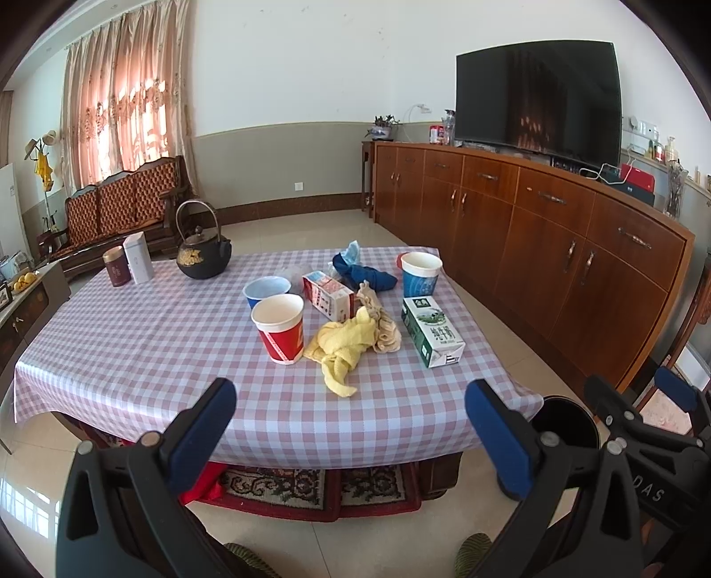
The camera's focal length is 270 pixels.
Moving at the same steady speed straight from the camera, which could the gripper reach last, the blue rag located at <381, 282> or the red paper cup located at <277, 315>? -> the blue rag
If a pointer landed on the blue-white cup located at <421, 267> when it was meant for the black teapot, which direction would correct it, left or right? -> left
If someone looks at this photo as it is, which side, right or left, should they search for the black trash bin located at <561, 416>? -> right
From the camera's view, does putting your hand on the right side of the black teapot and pushing move the black teapot toward the blue-white cup located at <421, 267>? -> no
Cutting a taut straight cable from the camera to each object, which object, the red paper cup located at <277, 315> or the blue rag, gets the shorter cable? -> the red paper cup
